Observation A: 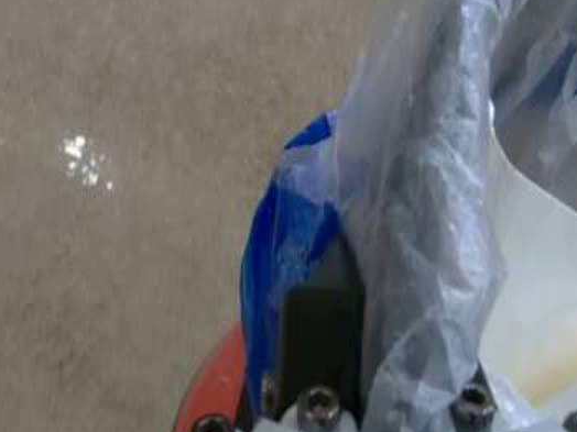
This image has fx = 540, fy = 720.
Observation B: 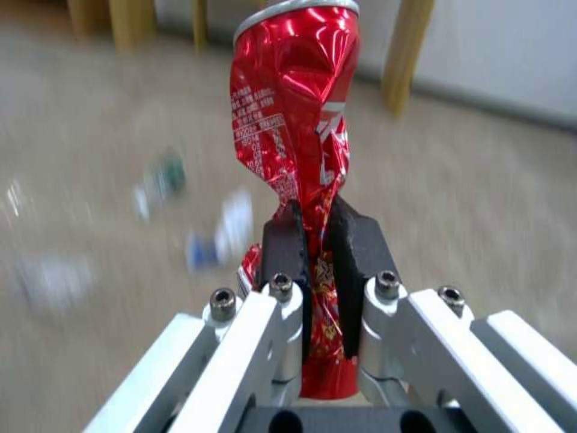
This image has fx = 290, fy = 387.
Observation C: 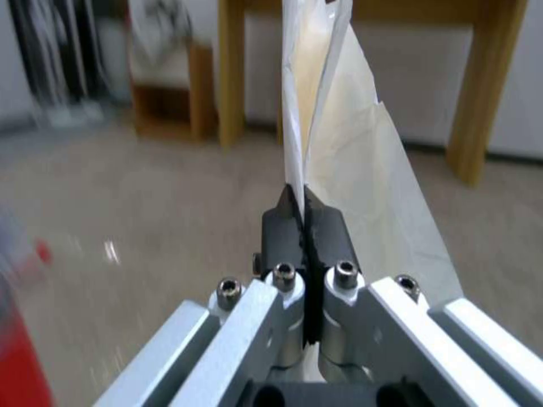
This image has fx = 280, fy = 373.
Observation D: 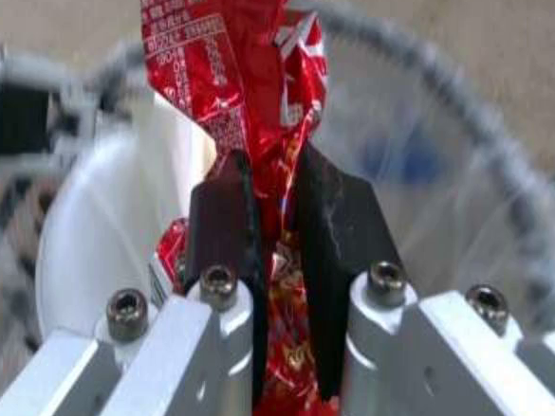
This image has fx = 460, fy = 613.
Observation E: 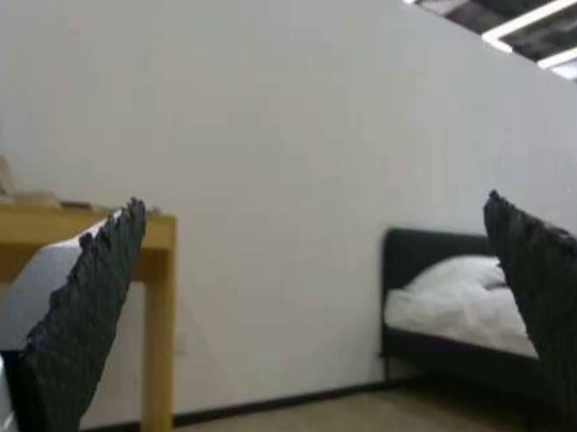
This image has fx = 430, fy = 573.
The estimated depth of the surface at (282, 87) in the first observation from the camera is 64.1 centimeters.
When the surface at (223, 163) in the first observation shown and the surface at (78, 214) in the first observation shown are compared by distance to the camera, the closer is the surface at (78, 214) in the first observation shown.
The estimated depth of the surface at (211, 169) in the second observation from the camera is 85.8 centimeters.
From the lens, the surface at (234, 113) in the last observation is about 235.0 centimeters away.
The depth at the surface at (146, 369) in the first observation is 45.8 centimeters.
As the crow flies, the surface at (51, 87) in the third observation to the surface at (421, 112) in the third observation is 264.0 centimeters.
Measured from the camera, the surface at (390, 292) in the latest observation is 286.8 centimeters away.
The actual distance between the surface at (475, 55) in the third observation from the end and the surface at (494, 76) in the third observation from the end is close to 24.4 centimeters.
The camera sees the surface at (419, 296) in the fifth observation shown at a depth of 271.2 centimeters.
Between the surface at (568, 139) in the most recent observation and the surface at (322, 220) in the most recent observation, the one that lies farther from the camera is the surface at (568, 139) in the most recent observation.
